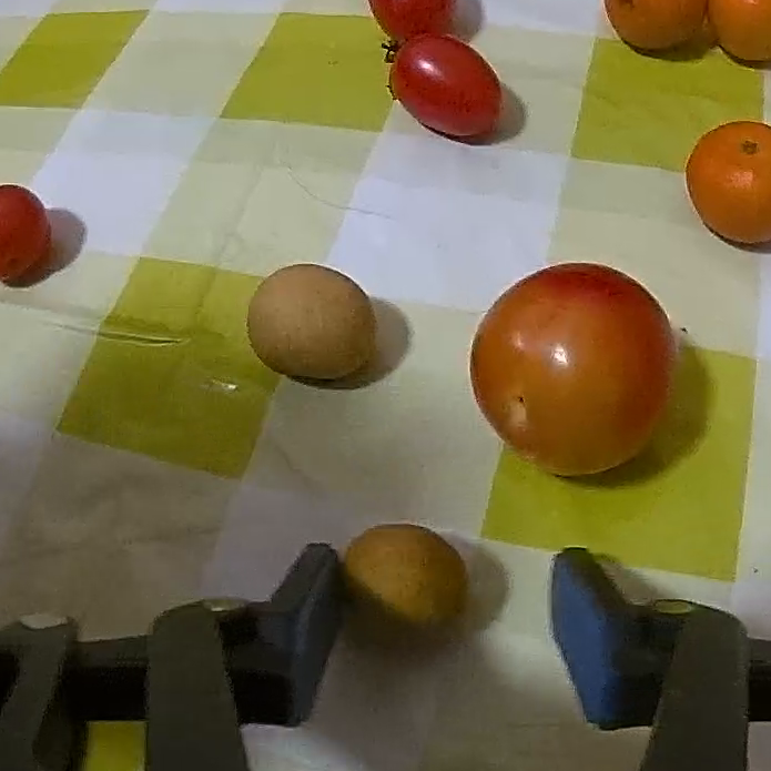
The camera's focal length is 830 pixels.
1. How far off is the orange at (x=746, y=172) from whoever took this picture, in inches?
It's about 7.6 in away.
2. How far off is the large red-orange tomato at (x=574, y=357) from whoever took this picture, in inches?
It's about 6.2 in away.
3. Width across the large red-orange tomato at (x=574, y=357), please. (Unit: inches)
1.6 in wide.
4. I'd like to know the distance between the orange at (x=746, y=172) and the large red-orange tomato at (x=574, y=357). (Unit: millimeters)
Looks like 79 mm.
